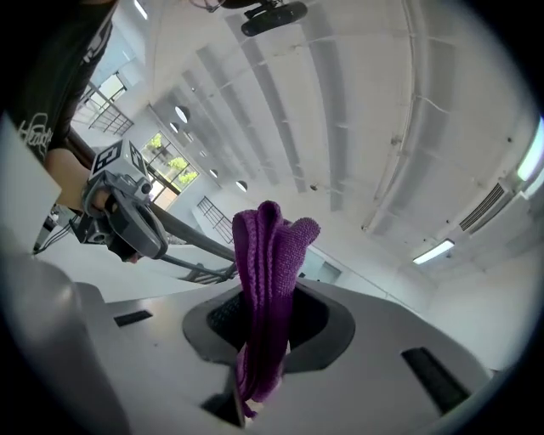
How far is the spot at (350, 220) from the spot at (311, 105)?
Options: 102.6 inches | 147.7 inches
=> 147.7 inches
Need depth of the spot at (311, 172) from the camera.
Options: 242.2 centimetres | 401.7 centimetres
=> 401.7 centimetres
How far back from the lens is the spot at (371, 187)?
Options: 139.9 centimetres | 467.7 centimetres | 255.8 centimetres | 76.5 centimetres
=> 255.8 centimetres
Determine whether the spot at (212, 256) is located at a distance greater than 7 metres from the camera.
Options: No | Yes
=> No
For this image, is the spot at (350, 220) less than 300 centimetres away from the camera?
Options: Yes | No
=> No
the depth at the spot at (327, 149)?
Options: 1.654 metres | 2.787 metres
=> 2.787 metres
